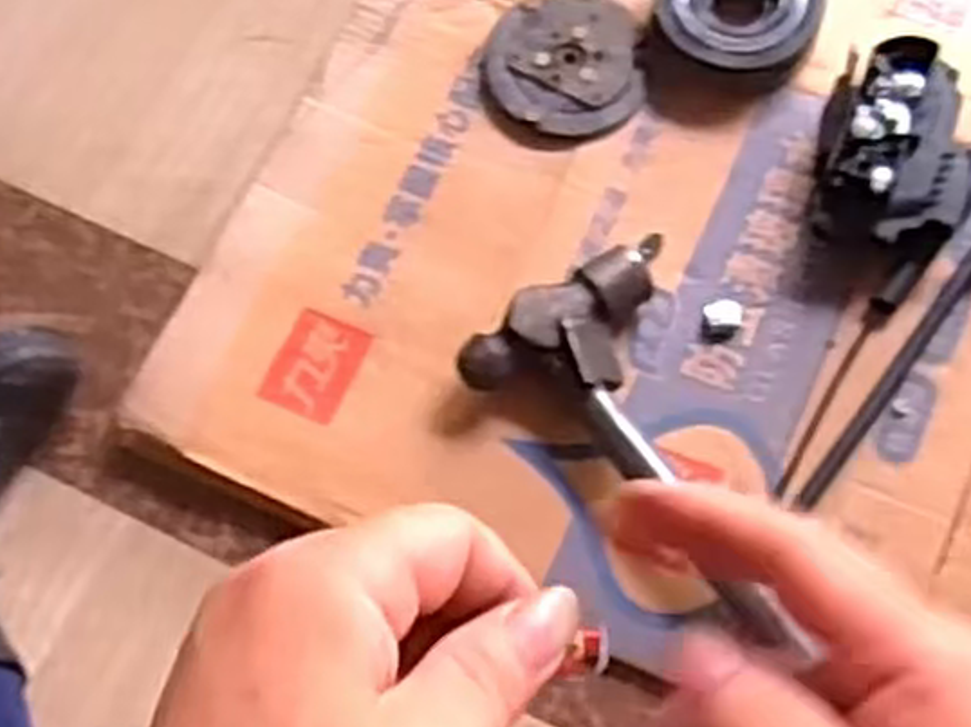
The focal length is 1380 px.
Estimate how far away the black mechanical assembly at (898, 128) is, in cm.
81.2
